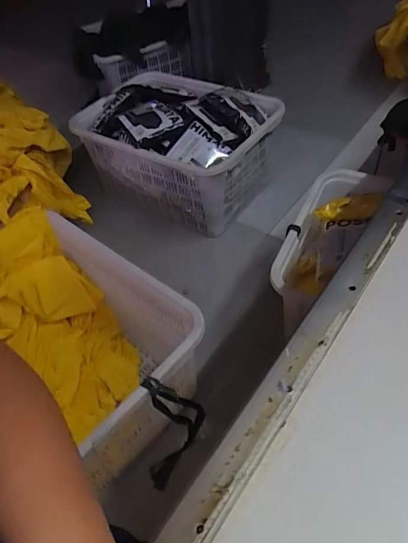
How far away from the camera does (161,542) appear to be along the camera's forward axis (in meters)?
0.426

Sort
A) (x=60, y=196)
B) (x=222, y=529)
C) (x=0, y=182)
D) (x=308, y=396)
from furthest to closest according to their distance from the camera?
(x=60, y=196)
(x=0, y=182)
(x=308, y=396)
(x=222, y=529)

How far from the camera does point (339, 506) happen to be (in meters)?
0.438

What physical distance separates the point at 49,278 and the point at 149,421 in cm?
65.5

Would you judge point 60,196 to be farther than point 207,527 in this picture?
Yes

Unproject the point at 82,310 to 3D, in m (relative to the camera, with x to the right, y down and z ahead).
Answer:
(-0.444, 0.141, 1.565)

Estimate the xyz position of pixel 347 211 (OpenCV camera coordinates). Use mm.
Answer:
(442, -187, 1320)

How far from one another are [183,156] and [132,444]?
1063 mm

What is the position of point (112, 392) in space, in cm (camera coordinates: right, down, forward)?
(-30.1, 40.1, 141.3)

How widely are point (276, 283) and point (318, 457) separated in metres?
0.779

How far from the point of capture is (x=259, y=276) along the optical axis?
1806mm

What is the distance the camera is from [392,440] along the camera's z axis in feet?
1.540

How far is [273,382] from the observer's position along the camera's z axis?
20.97 inches

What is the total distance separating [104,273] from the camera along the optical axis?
1.397 meters

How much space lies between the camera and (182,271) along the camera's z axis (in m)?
2.045

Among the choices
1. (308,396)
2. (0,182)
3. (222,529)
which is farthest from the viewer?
(0,182)

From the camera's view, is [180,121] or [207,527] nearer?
[207,527]

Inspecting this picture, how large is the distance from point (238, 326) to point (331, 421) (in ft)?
3.954

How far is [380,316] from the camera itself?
1.901 ft

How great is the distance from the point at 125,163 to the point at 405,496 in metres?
1.592

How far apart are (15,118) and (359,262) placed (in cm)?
143.8

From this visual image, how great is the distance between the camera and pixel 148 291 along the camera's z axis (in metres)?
1.250

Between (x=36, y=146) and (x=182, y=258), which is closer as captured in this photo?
(x=36, y=146)
